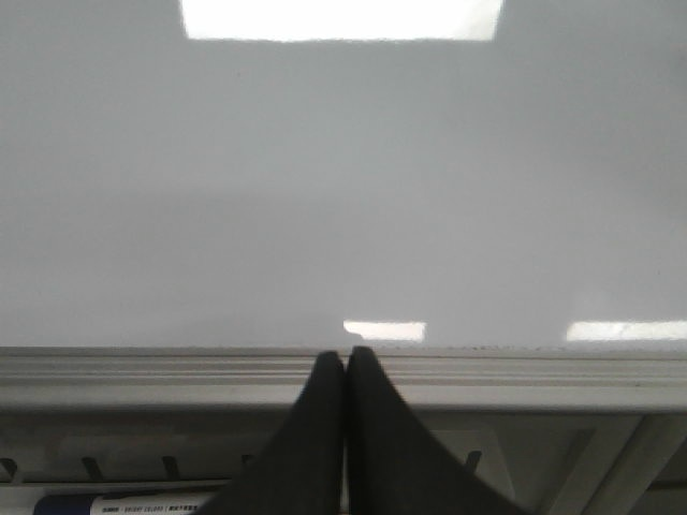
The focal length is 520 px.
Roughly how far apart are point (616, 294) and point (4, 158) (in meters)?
0.217

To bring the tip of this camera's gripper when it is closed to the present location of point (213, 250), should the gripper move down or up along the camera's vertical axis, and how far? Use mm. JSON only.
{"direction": "up", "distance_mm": 30}

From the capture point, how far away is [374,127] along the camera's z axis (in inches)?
7.42

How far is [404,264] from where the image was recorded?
186 mm

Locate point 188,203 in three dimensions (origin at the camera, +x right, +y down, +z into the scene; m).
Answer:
(-0.055, -0.015, 0.181)

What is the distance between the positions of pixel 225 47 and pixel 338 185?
6.2 centimetres

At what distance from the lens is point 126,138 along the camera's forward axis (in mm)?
180

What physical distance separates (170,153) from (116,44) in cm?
4.1

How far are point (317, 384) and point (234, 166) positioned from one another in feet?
0.354

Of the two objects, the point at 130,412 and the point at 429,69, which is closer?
the point at 130,412

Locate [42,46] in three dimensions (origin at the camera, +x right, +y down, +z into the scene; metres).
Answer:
(-0.103, -0.067, 0.178)

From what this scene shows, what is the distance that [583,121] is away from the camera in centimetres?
19.6

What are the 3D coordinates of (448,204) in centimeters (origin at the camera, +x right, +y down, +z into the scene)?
(3.6, -1.5, 18.9)

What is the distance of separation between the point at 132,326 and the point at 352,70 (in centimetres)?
11.7

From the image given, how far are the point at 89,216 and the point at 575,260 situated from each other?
171mm

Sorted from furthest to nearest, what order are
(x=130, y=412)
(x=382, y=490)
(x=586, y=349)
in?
(x=586, y=349) → (x=130, y=412) → (x=382, y=490)

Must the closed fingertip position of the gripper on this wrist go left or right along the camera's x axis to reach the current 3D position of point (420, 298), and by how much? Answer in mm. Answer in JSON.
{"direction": "right", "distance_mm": 25}

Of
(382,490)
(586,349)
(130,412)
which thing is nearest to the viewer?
(382,490)

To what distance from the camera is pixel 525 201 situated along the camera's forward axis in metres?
0.192

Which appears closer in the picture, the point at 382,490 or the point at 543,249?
the point at 382,490

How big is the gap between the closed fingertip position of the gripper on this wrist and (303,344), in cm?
6.2

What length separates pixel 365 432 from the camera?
0.081 metres

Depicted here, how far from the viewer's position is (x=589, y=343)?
0.188 meters

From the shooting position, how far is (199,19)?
185mm

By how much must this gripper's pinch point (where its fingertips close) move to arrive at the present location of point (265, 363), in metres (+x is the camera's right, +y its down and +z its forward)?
(-0.028, 0.007, 0.056)

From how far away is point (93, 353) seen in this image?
172mm

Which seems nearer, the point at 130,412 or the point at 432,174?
the point at 130,412
